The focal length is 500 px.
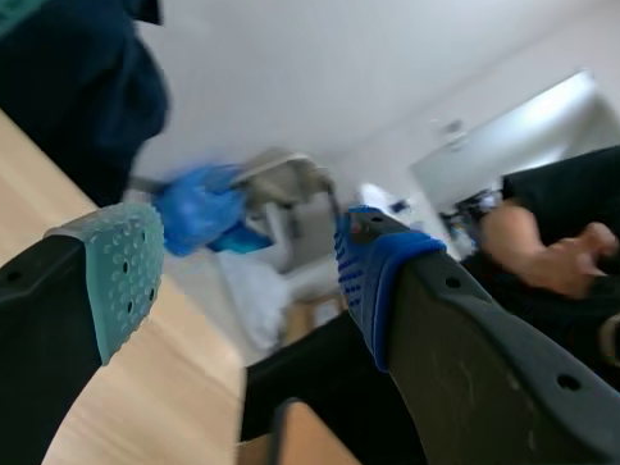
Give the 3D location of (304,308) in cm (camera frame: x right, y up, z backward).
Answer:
(-2.9, -35.3, -238.5)

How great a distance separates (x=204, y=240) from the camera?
1983 mm

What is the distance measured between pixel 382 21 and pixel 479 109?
986 millimetres

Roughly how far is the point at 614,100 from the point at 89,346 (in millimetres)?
2591

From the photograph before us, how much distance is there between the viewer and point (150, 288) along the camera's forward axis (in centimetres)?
10.1

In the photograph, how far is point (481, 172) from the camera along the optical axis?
2590 millimetres

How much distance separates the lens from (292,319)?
2.340m

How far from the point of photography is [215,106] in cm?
173.1

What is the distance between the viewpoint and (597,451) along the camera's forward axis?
45 mm

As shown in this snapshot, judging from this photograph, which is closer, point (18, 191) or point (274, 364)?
point (18, 191)

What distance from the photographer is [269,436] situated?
67.8cm

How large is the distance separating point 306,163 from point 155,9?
5.078 ft

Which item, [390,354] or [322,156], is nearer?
[390,354]

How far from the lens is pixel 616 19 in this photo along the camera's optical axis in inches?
84.86

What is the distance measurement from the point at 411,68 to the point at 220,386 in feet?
5.703

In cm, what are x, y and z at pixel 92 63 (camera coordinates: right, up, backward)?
(-24.1, 18.8, -53.8)

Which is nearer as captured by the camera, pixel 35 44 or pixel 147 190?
pixel 35 44

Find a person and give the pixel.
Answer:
(569, 240)
